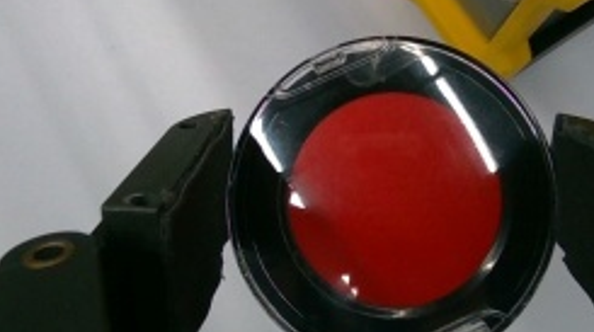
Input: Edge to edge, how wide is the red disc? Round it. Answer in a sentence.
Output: The real width of the red disc is roughly 3 cm.
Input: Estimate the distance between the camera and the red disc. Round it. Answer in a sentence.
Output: The camera depth at the red disc is 8 cm.
